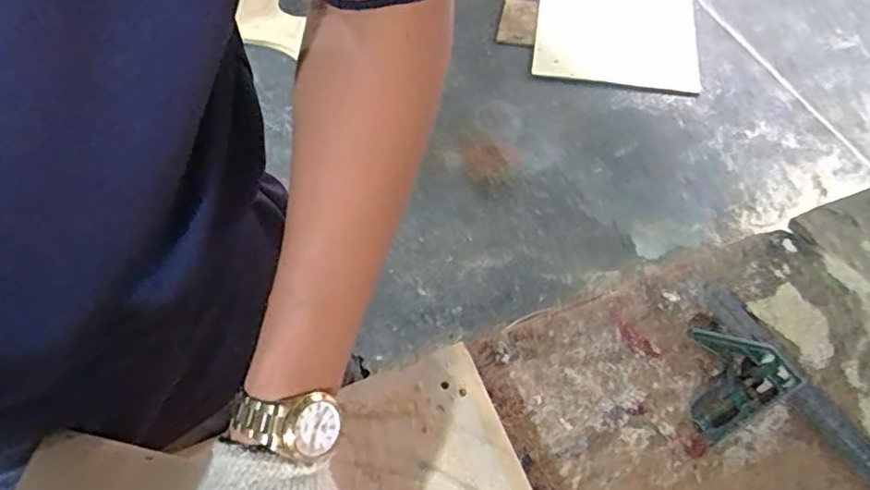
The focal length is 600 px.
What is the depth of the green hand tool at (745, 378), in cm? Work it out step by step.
Opposite edges: (713, 330), (713, 444)
Real span parallel to the image plane ~ 9.4 cm
Apparent span = 444 - 330 = 114 px
Distance = focal length * real span / apparent span = 600 * 9.4 / 114 = 49.5 cm
